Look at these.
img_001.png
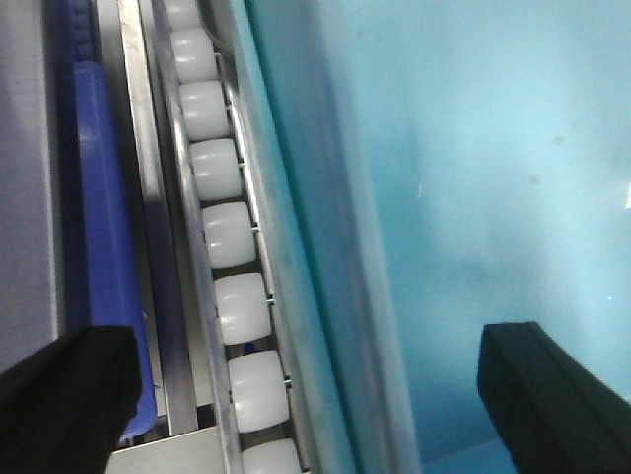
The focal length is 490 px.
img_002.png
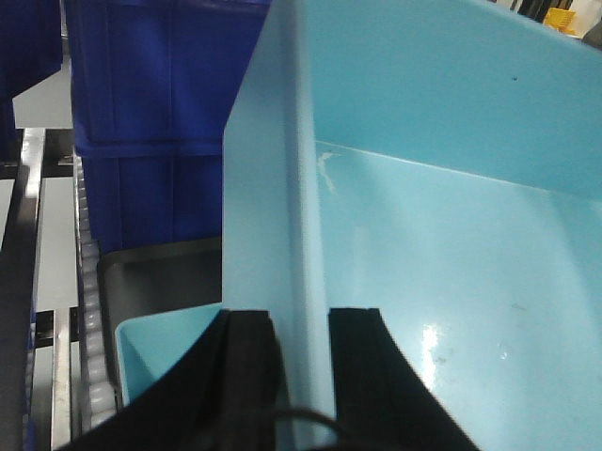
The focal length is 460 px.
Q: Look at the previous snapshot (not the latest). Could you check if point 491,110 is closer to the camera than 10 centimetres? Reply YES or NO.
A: NO
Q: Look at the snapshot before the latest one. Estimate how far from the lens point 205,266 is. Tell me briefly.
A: About 22.8 centimetres from the camera.
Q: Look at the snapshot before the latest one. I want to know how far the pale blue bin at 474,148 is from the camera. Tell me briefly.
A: Approximately 20.8 centimetres.
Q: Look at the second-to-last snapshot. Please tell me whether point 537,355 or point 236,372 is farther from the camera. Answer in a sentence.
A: Point 236,372 is deeper.
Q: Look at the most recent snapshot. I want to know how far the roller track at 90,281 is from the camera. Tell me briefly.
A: About 62.4 centimetres from the camera.
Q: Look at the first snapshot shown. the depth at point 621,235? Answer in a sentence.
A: That's 21.1 centimetres.
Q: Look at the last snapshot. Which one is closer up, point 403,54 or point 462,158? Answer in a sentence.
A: Point 403,54 is closer to the camera.
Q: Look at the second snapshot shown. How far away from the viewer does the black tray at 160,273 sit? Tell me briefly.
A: Looks like 65.0 centimetres.
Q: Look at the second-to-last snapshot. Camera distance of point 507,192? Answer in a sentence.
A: Point 507,192 sits about 20.8 centimetres away.
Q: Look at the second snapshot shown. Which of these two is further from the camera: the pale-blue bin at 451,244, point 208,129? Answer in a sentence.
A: Point 208,129 is more distant.
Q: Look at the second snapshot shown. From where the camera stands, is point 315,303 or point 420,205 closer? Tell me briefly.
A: Point 315,303, I think.
